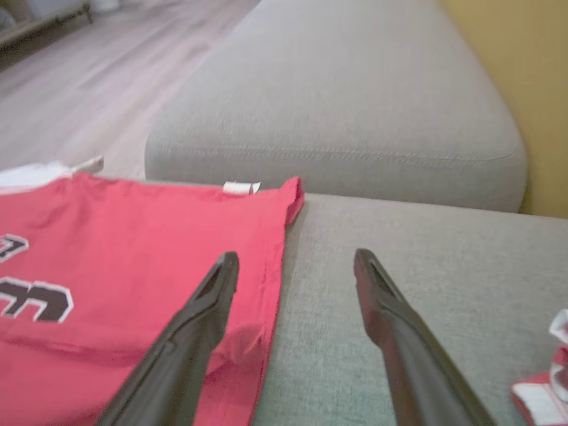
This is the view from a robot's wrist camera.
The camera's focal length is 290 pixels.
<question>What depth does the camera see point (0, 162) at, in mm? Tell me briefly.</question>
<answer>The depth of point (0, 162) is 1077mm.</answer>
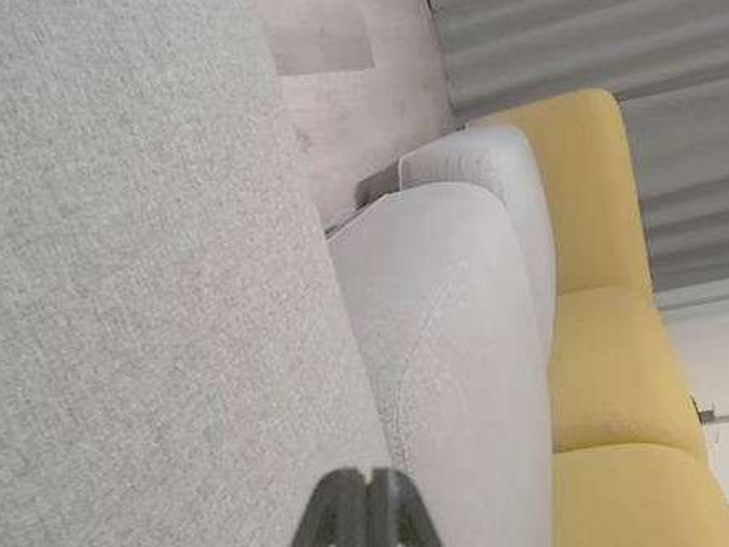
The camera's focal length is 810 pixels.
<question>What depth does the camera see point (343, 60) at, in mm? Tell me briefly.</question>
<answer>The depth of point (343, 60) is 2048mm.</answer>
